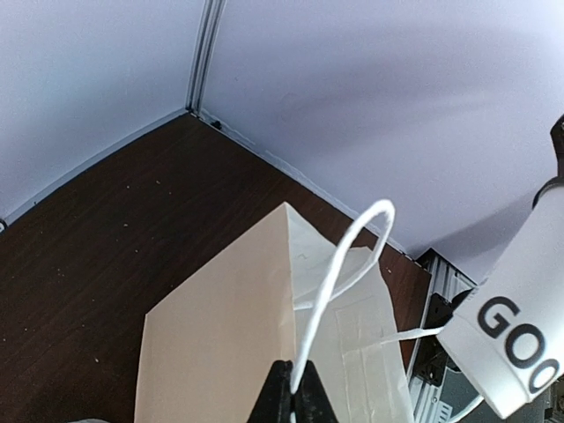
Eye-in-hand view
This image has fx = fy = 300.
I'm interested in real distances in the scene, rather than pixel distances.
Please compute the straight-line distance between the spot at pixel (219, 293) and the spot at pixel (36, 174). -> 470 millimeters
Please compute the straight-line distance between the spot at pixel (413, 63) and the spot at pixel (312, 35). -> 200 millimeters
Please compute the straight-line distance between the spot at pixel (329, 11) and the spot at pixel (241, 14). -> 197 millimeters
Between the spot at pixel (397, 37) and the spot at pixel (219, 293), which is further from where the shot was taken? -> the spot at pixel (397, 37)
